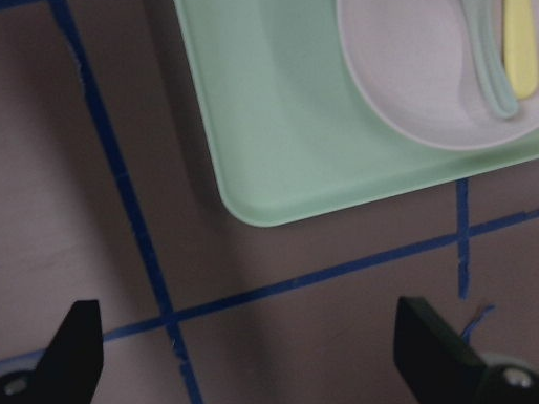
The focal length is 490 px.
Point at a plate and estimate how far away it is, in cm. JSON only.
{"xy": [403, 25], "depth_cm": 31.4}
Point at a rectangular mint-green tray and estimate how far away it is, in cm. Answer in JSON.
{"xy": [300, 147], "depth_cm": 33.4}
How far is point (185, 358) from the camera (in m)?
0.384
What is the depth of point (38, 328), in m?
0.352
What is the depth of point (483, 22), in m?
0.323
